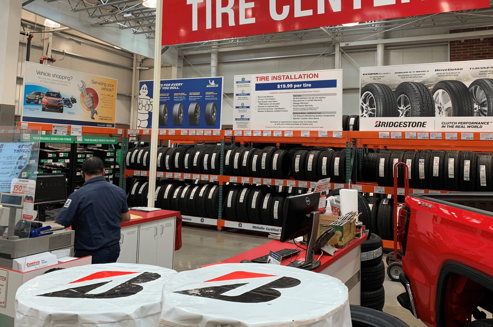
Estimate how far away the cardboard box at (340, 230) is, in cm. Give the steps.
Endpoints: (318, 231), (355, 231)
Actual size ≈ 31.1 cm
Apparent size = 355 - 318 = 37 px
Focal length ≈ 370 px
Depth = focal length × actual size / apparent size = 370 × 31.1 / 37 = 311.0 cm
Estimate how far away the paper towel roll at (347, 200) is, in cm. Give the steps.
Endpoints: (342, 188), (342, 216)
Actual size ≈ 26.7 cm
Apparent size = 216 - 188 = 28 px
Depth = focal length × actual size / apparent size = 370 × 26.7 / 28 = 352.8 cm
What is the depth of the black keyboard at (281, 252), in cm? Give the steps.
Endpoints: (257, 262), (298, 249)
Actual size ≈ 32.2 cm
Apparent size = √((298 - 257)² + (262 - 249)²) = 43 px
Depth = focal length × actual size / apparent size = 370 × 32.2 / 43 = 277.1 cm
